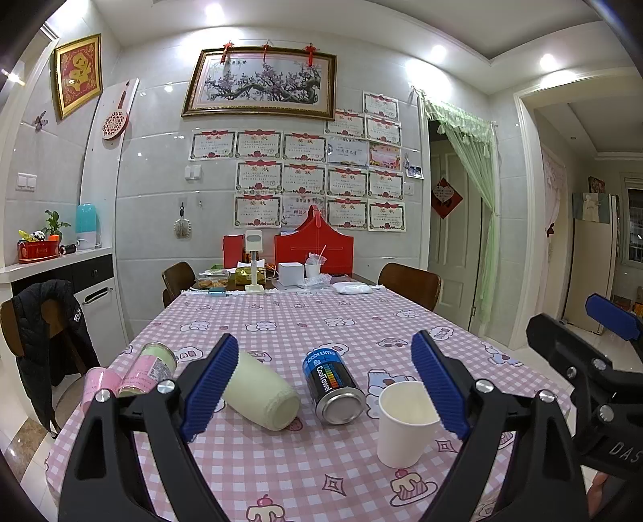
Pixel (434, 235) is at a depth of 237.5 cm.
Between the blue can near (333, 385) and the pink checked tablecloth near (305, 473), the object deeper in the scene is the blue can.
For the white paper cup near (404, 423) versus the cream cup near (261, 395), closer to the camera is the white paper cup.
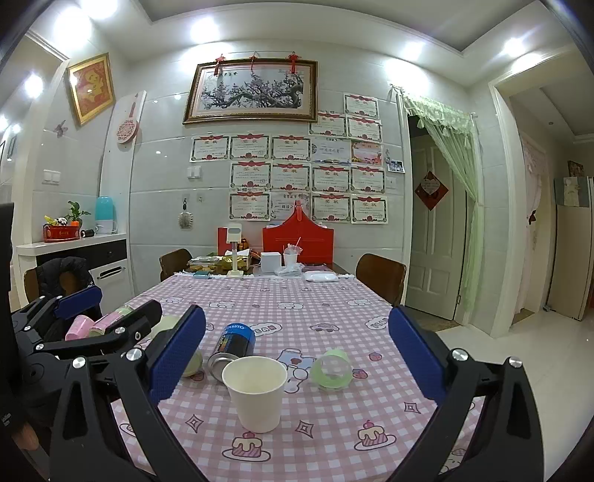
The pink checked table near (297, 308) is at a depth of 65.3 cm.
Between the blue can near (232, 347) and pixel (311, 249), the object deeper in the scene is pixel (311, 249).
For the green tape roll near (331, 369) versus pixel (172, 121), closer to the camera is the green tape roll near (331, 369).
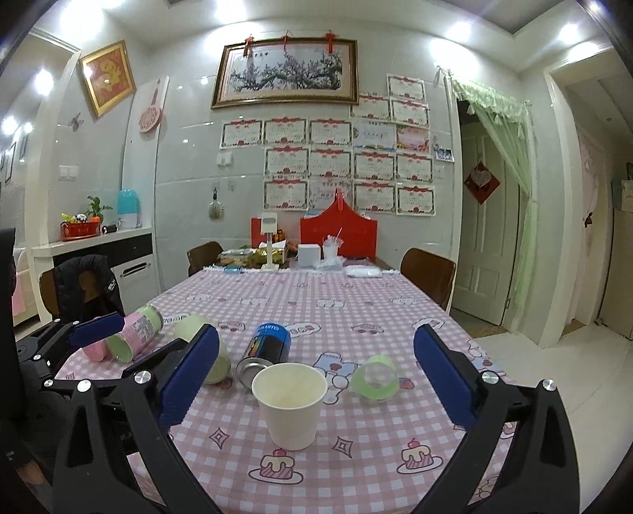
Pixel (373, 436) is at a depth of 22.7 cm.
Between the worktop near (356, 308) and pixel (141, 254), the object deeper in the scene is pixel (141, 254).
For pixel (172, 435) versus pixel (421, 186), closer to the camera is pixel (172, 435).
